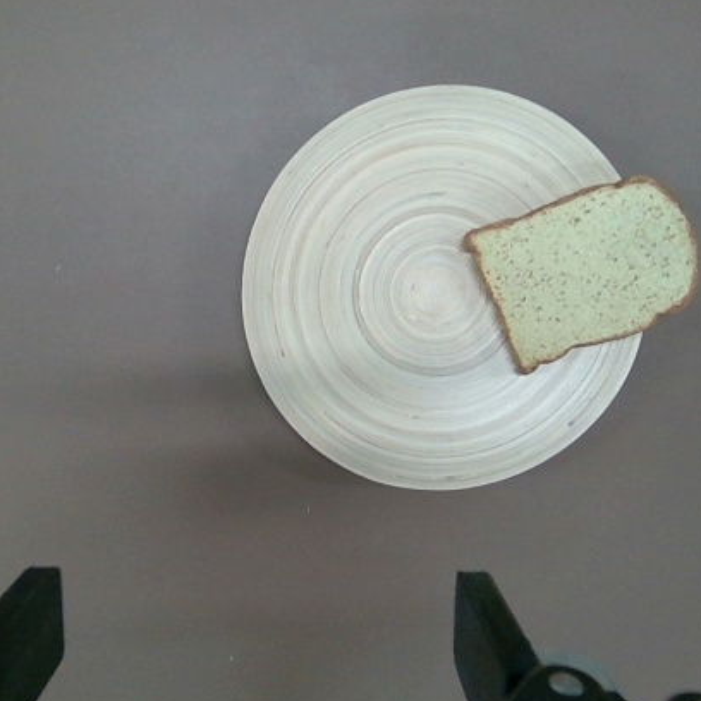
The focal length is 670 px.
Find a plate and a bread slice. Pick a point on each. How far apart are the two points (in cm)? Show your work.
Plate: at (373, 332), depth: about 52.0 cm
Bread slice: at (583, 272), depth: about 47.6 cm
Gap across the image: about 15.2 cm
Depth gap = 52.0 - 47.6 = 4.4 cm
Straight-line distance = sqrt(gap across the image^2 + depth gap^2) = sqrt(15.2^2 + 4.4^2) = 15.8 cm
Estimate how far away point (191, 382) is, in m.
0.533
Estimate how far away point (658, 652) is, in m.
0.570
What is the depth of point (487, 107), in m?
0.481
